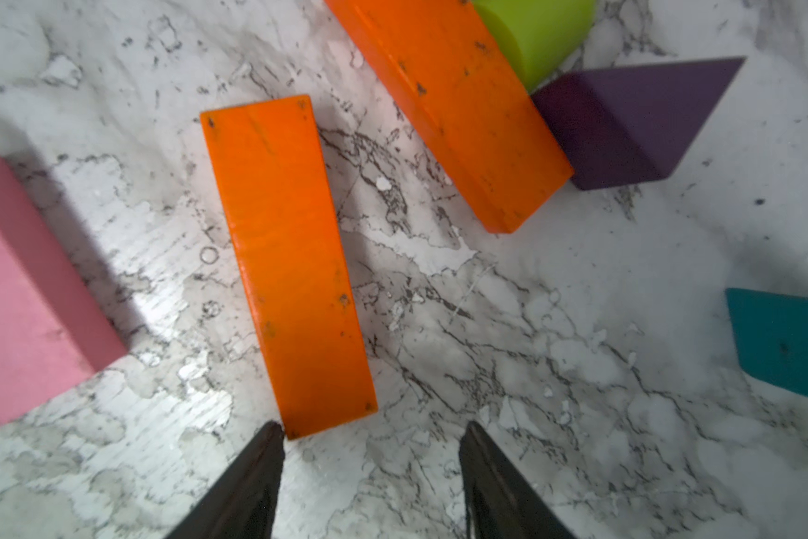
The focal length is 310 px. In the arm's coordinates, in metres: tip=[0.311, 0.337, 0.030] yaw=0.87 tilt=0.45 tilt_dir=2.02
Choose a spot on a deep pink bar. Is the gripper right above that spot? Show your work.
Deep pink bar: pixel (26, 335)
Going straight down, the gripper lands at: (369, 419)
Error right in the picture ≈ -0.090 m
Error up in the picture ≈ 0.035 m
Picture right, in the arm's axes = (cos(yaw), sin(yaw)) = (cos(0.87), sin(0.87)) = (0.645, 0.764)
Picture up, in the arm's axes = (-sin(yaw), cos(yaw)) = (-0.764, 0.645)
Move = error right * picture right + error up * picture up = -0.090 * (0.645, 0.764) + 0.035 * (-0.764, 0.645) = (-0.085, -0.046) m
Target = tip + move = (0.311, 0.337) + (-0.085, -0.046) = (0.226, 0.291) m
Distance to move = sqrt((-0.085)^2 + (-0.046)^2) = 0.097 m
Lined up (within 0.02 m)? 0.097 >= 0.02, so no
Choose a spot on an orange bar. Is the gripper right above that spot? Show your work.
Orange bar: pixel (262, 139)
Going straight down, the gripper lands at: (369, 419)
Error right in the picture ≈ -0.033 m
Error up in the picture ≈ 0.082 m
Picture right, in the arm's axes = (cos(yaw), sin(yaw)) = (cos(0.87), sin(0.87)) = (0.645, 0.764)
Picture up, in the arm's axes = (-sin(yaw), cos(yaw)) = (-0.764, 0.645)
Move = error right * picture right + error up * picture up = -0.033 * (0.645, 0.764) + 0.082 * (-0.764, 0.645) = (-0.084, 0.028) m
Target = tip + move = (0.311, 0.337) + (-0.084, 0.028) = (0.227, 0.365) m
Distance to move = sqrt((-0.084)^2 + 0.028^2) = 0.089 m
Lined up (within 0.02 m)? 0.089 >= 0.02, so no
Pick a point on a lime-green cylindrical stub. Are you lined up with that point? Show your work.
Lime-green cylindrical stub: pixel (538, 26)
Going straight down, the gripper lands at: (369, 419)
Error right in the picture ≈ 0.044 m
Error up in the picture ≈ 0.116 m
Picture right, in the arm's axes = (cos(yaw), sin(yaw)) = (cos(0.87), sin(0.87)) = (0.645, 0.764)
Picture up, in the arm's axes = (-sin(yaw), cos(yaw)) = (-0.764, 0.645)
Move = error right * picture right + error up * picture up = 0.044 * (0.645, 0.764) + 0.116 * (-0.764, 0.645) = (-0.060, 0.108) m
Target = tip + move = (0.311, 0.337) + (-0.060, 0.108) = (0.251, 0.445) m
Distance to move = sqrt((-0.060)^2 + 0.108^2) = 0.124 m
Lined up (within 0.02 m)? 0.124 >= 0.02, so no
